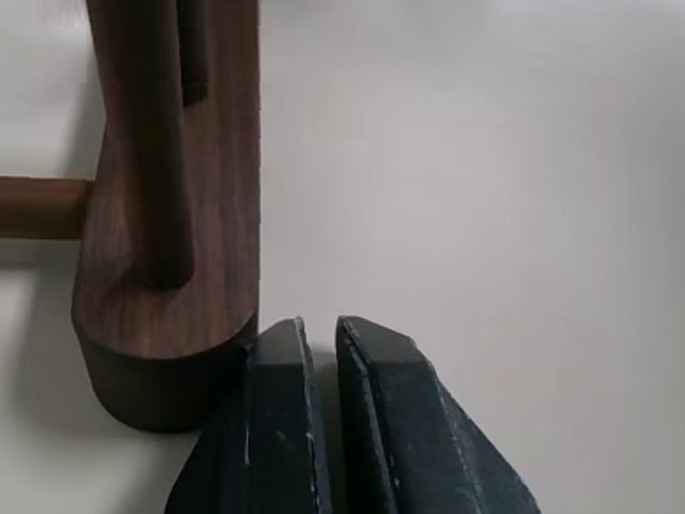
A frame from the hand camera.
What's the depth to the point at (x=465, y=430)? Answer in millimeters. 76
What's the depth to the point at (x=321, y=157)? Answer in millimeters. 131
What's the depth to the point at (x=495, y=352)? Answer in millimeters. 106
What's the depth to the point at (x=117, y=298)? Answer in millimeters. 82
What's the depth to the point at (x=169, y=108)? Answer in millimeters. 66
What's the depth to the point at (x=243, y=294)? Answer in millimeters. 84
